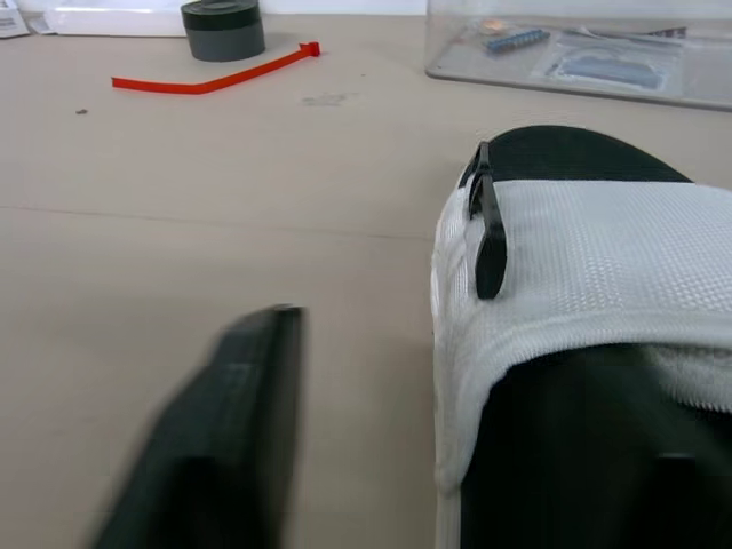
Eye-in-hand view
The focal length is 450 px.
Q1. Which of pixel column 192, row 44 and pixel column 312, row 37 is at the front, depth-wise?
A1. Pixel column 192, row 44.

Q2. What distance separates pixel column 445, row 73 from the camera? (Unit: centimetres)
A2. 35.4 centimetres.

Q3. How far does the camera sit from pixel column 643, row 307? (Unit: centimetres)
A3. 8.2 centimetres.

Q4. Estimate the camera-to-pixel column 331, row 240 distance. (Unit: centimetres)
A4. 19.5 centimetres.

